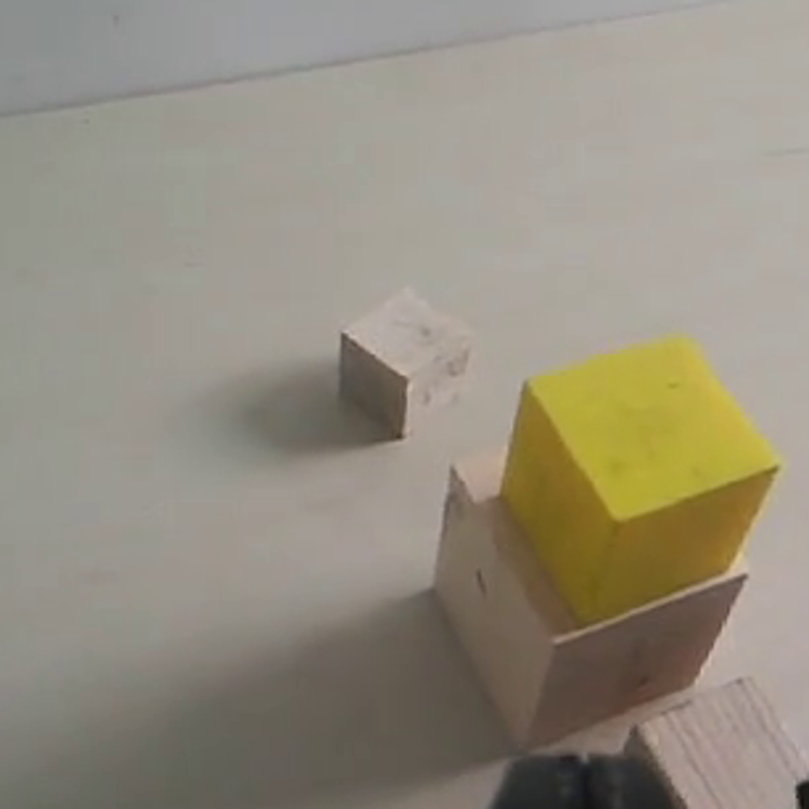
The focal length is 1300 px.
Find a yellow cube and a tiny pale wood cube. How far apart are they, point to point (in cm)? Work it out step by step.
Yellow cube: pixel (635, 471), depth: about 39.1 cm
Tiny pale wood cube: pixel (725, 752), depth: about 42.9 cm
Gap in the image plane: about 9.7 cm
Depth gap = 42.9 - 39.1 = 3.8 cm
Distance = sqrt(gap in the image plane^2 + depth gap^2) = sqrt(9.7^2 + 3.8^2) = 10.4 cm
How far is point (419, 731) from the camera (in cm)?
47.7
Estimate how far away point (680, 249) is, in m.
0.668
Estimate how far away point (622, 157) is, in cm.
70.8
